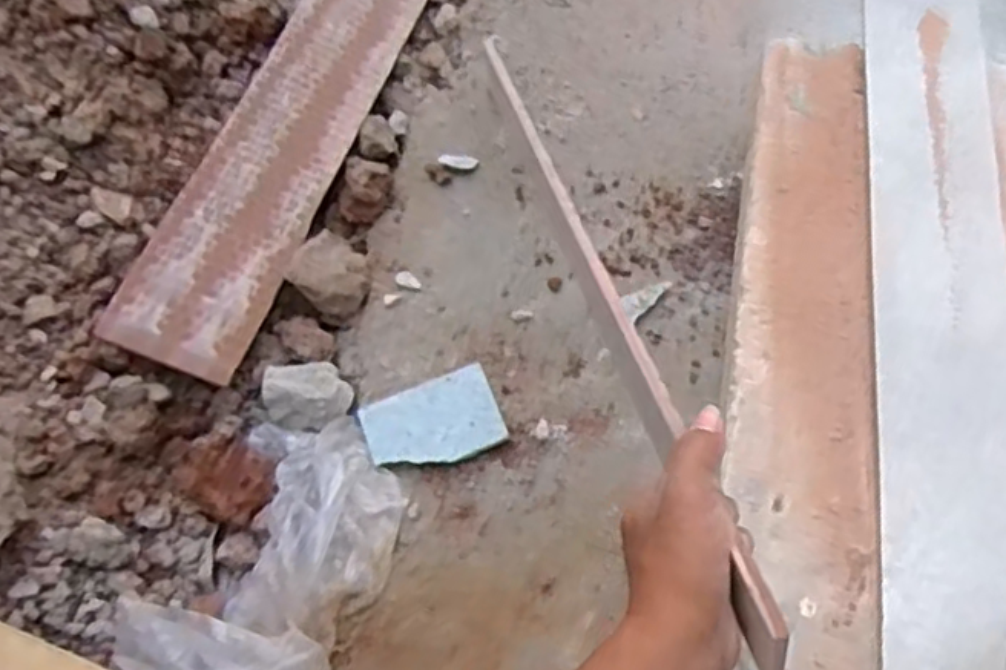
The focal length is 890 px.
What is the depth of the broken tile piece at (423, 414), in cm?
68.3
